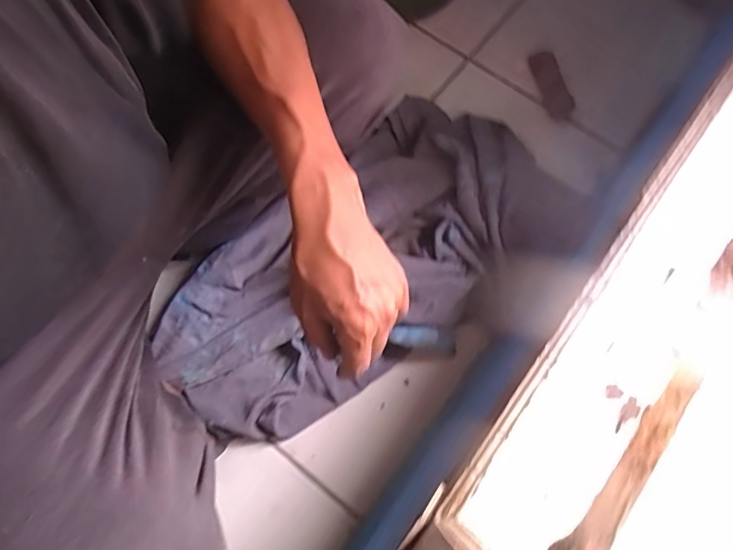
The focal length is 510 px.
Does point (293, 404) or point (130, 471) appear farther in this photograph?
point (293, 404)

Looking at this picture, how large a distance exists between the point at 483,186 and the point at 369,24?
298mm

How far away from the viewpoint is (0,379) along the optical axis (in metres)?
0.33

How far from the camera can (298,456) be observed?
0.62 meters

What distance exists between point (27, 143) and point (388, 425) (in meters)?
0.51

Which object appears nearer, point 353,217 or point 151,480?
point 151,480

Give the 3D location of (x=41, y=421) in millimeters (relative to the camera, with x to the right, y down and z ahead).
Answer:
(-203, 92, 319)

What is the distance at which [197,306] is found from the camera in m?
0.64

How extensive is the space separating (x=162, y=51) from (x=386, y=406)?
0.47 m

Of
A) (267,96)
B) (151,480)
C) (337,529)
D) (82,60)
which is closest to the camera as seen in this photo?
(82,60)

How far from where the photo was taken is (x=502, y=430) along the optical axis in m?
0.38

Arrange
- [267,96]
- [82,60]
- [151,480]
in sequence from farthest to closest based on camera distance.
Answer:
1. [267,96]
2. [151,480]
3. [82,60]

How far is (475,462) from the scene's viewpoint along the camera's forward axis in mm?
372

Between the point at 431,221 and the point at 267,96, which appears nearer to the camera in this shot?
the point at 267,96

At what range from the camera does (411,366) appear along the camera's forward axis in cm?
64.0

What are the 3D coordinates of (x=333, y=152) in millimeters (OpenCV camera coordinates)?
(-24, -87, 361)

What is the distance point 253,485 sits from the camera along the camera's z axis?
608 mm

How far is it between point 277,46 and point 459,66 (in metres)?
0.49

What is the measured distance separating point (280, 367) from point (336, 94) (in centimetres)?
35.3

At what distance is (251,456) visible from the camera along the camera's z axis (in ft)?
2.02

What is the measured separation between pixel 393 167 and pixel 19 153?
464 millimetres

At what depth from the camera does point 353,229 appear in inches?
14.03

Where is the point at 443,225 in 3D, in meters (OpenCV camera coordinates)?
(0.098, -0.063, 0.642)
